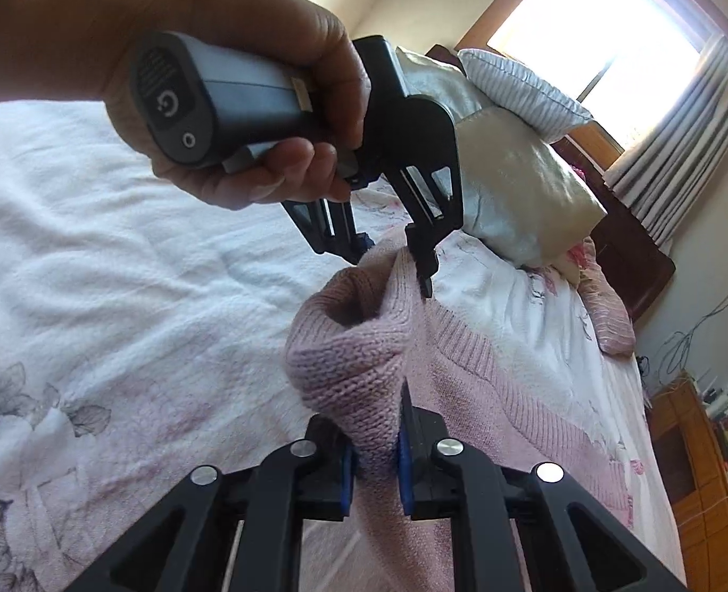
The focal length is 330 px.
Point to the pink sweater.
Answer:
(364, 358)

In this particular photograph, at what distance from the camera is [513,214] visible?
0.664 meters

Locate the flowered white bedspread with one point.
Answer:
(56, 311)

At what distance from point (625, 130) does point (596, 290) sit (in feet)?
3.733

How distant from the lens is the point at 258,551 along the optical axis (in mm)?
43

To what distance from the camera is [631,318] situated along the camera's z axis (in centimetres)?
134.7

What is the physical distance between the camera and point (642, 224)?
1197 millimetres

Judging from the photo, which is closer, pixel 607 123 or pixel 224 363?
pixel 224 363

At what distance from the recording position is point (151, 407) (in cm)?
14.9

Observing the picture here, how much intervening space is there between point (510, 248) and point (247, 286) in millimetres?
610

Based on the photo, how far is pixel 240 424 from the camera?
6.73 inches

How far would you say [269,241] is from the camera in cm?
29.9

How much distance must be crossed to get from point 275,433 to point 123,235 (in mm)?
193

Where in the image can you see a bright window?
(603, 28)

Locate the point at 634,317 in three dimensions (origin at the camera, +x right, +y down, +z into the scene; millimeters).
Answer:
(1489, 109, 1344)

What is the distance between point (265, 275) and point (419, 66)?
82.0 centimetres

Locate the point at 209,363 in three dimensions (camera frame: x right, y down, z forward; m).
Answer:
(-0.098, 0.042, 0.188)

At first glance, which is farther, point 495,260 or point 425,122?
point 495,260

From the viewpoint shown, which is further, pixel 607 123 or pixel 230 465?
pixel 607 123

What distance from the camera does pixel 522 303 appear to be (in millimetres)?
563
